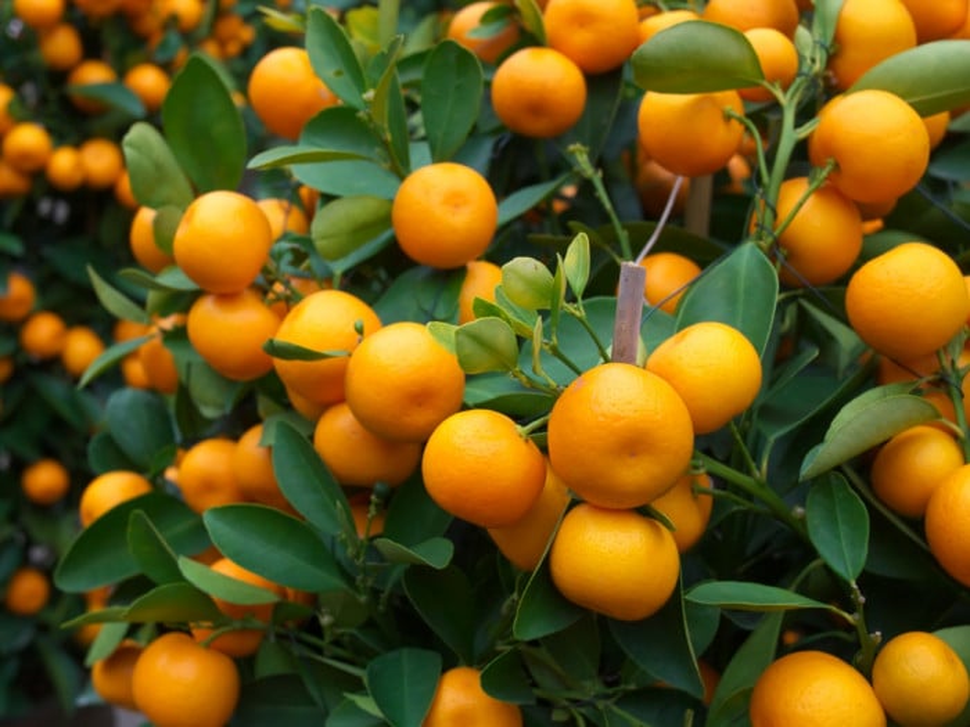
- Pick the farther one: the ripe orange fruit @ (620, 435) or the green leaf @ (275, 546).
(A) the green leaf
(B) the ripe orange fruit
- A
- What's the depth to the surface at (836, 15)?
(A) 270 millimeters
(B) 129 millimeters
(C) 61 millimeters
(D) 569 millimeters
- D
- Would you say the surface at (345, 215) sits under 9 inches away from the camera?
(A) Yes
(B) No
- B
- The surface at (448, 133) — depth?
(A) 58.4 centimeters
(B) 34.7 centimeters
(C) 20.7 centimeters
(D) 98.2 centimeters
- A
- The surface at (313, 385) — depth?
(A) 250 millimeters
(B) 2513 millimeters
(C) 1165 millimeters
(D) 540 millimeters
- D
